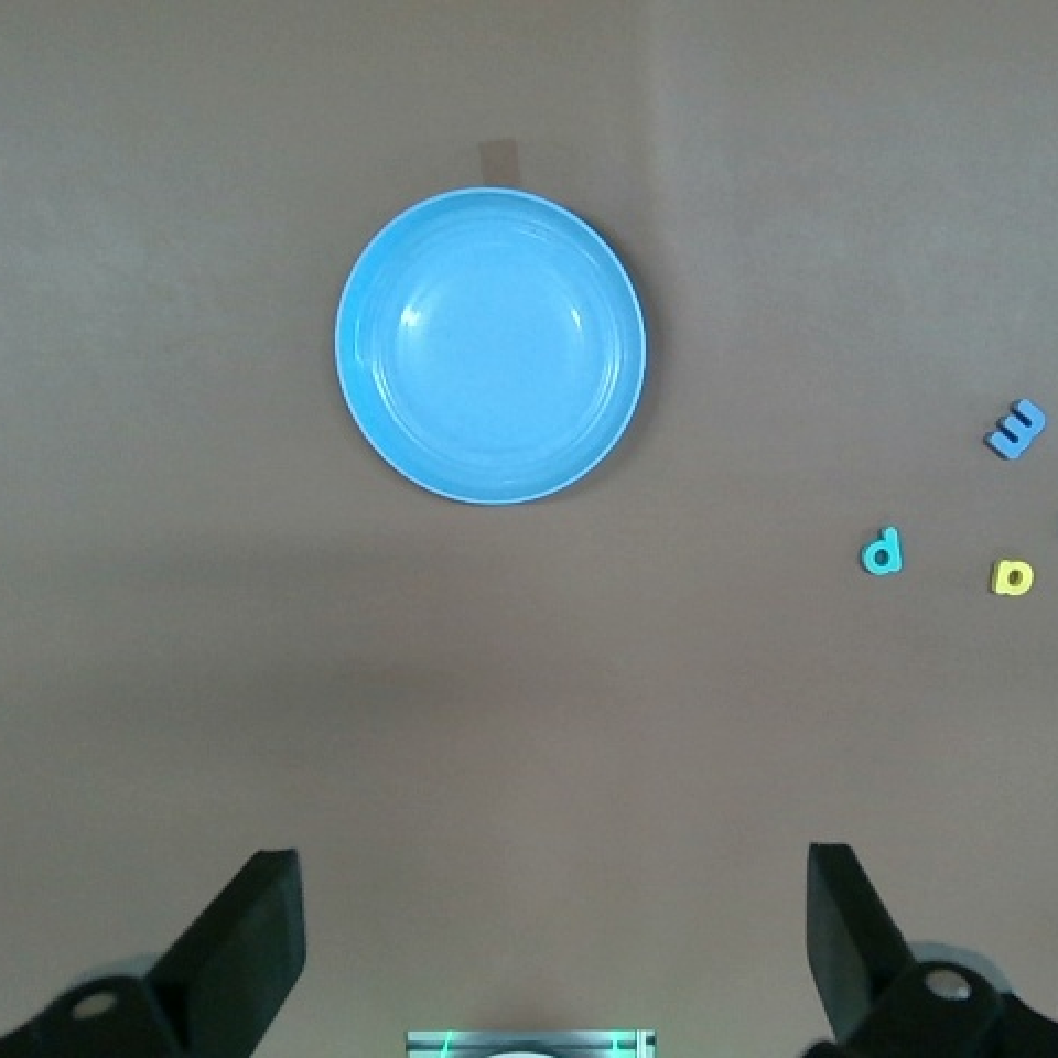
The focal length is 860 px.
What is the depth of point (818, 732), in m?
0.62
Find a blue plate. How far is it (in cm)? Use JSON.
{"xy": [490, 329], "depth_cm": 55.7}
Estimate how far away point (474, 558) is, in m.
0.59
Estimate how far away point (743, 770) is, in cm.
62.4
